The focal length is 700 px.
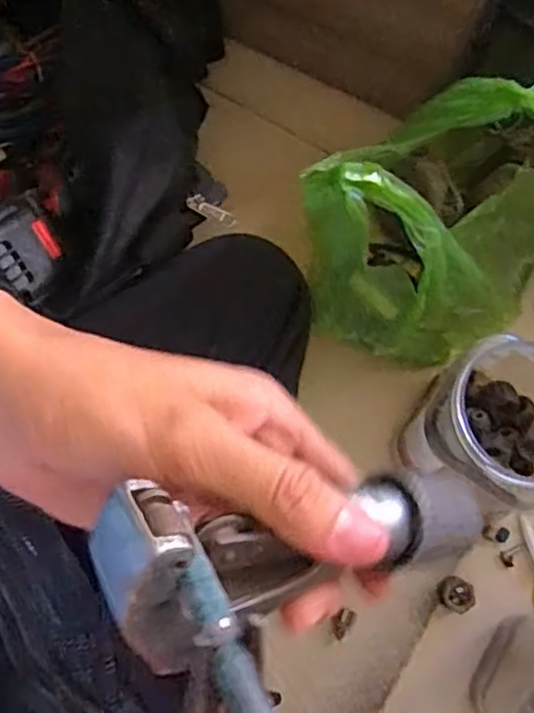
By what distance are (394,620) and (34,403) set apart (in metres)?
0.48

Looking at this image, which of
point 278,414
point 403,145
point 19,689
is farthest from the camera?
point 403,145

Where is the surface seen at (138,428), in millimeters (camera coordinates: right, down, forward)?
(-36, 20, 198)

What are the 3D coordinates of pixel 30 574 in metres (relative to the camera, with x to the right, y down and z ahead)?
(-0.142, 0.130, 0.420)

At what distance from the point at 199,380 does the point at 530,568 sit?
0.51 metres

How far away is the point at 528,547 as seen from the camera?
628 mm

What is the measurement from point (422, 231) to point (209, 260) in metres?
0.18

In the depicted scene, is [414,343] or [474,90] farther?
[414,343]

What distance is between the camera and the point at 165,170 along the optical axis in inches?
20.16

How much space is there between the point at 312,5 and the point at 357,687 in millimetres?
596

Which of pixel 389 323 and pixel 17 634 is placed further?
pixel 389 323

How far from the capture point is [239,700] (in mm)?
152

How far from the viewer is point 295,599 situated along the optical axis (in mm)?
214

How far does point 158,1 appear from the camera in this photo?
586 mm

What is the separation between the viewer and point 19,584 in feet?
1.37

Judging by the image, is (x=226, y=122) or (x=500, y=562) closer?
(x=500, y=562)

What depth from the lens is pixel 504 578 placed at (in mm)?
618

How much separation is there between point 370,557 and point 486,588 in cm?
47.0

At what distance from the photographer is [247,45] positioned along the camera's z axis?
0.74 metres

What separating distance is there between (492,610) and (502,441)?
14.6cm

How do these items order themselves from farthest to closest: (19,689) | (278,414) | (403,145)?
1. (403,145)
2. (19,689)
3. (278,414)

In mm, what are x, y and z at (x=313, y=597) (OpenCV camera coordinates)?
(14, 73, 218)

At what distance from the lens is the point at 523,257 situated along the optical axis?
665 millimetres
